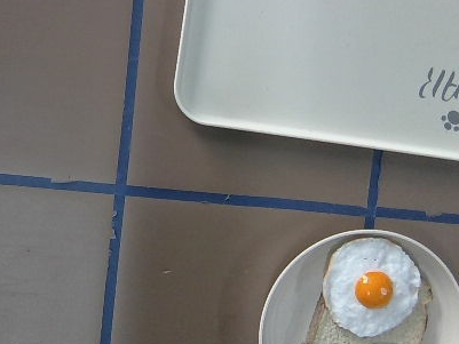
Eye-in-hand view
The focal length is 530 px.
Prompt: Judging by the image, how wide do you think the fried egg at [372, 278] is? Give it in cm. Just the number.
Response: 9.0

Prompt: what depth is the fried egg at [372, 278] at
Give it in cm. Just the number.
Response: 48.0

